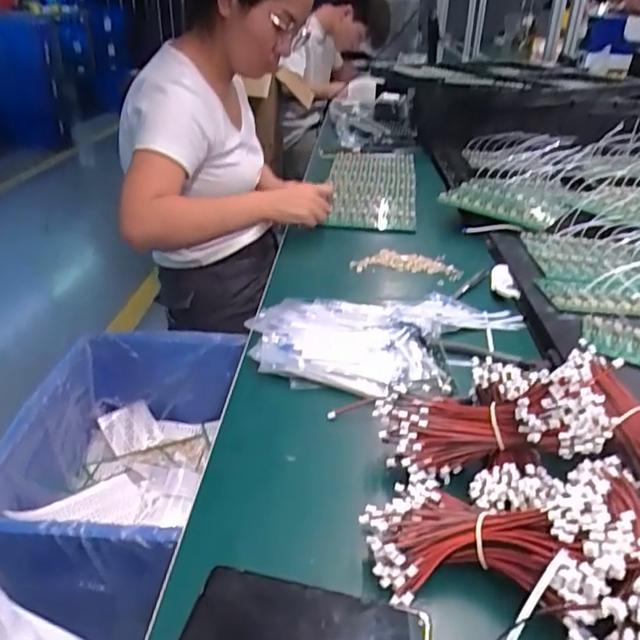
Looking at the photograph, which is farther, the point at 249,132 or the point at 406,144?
the point at 406,144

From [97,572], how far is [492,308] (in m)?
0.56

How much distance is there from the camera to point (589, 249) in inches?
32.99

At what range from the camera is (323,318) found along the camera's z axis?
26.44 inches

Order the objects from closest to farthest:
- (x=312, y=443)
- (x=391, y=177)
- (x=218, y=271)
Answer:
1. (x=312, y=443)
2. (x=218, y=271)
3. (x=391, y=177)

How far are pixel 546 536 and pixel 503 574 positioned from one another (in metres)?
0.05

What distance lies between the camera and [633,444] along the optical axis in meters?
0.43

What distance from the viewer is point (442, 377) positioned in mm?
587

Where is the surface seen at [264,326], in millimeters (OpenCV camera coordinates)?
(-64, 8, 647)

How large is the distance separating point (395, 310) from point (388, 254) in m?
0.18

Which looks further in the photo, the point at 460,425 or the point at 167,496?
the point at 167,496

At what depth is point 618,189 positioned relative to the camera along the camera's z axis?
1071 mm

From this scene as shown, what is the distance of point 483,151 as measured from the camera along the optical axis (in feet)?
4.18

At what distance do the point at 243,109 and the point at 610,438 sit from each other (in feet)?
2.84

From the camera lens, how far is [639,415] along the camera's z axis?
0.45 meters

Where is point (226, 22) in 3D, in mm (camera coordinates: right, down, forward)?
(-145, -463, 870)

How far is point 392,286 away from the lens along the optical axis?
772mm

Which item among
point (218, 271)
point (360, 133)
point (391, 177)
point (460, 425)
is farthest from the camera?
point (360, 133)

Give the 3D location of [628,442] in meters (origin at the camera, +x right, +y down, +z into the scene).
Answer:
(0.242, 0.096, 0.438)

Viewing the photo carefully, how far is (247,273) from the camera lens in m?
1.08

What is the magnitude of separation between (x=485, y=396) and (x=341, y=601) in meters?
0.22

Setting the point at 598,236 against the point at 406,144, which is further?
the point at 406,144

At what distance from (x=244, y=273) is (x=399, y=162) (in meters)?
0.44
